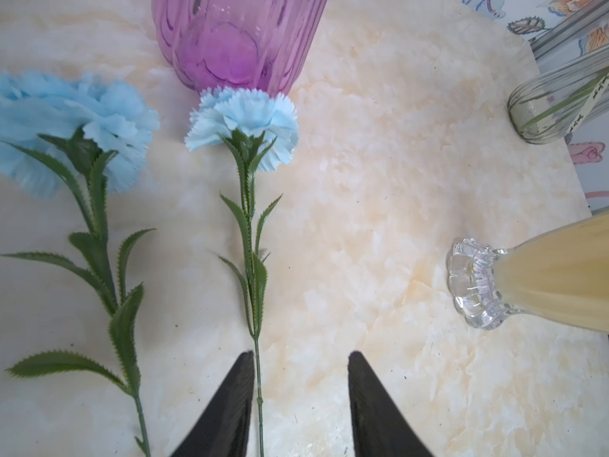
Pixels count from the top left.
Of the blue flower at (55,127) and the spot at (398,398), the one farther from the camera is the spot at (398,398).
The distance from the camera to the spot at (446,87) comes out to 0.357 meters.
In this image, the depth of the spot at (128,390) is roughly 0.135 meters.
